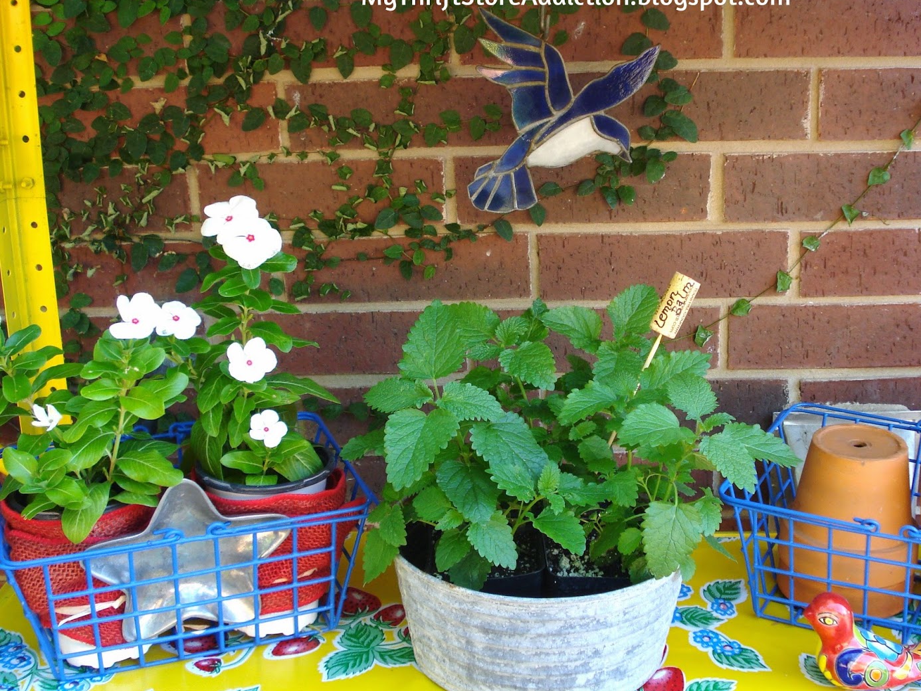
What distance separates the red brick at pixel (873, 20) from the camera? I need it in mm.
1110
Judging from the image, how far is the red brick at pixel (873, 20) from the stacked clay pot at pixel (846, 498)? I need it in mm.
401
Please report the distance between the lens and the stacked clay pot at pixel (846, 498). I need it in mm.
966
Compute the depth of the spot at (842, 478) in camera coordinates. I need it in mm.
965
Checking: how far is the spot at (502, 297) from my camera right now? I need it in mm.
1171
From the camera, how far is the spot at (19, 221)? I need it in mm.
978
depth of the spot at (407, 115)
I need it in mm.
1132
